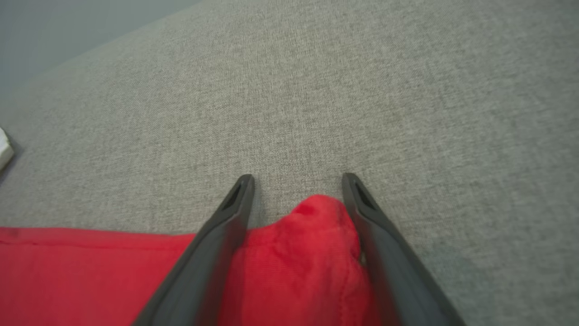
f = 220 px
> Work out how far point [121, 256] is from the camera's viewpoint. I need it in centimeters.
9.9 centimeters
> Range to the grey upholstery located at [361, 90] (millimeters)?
108 millimeters
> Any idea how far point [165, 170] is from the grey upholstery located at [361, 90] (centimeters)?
10.9 centimeters
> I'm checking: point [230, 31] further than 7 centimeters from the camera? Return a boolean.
true
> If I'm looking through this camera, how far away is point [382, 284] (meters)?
0.064 meters
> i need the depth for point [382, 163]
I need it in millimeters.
92 millimeters
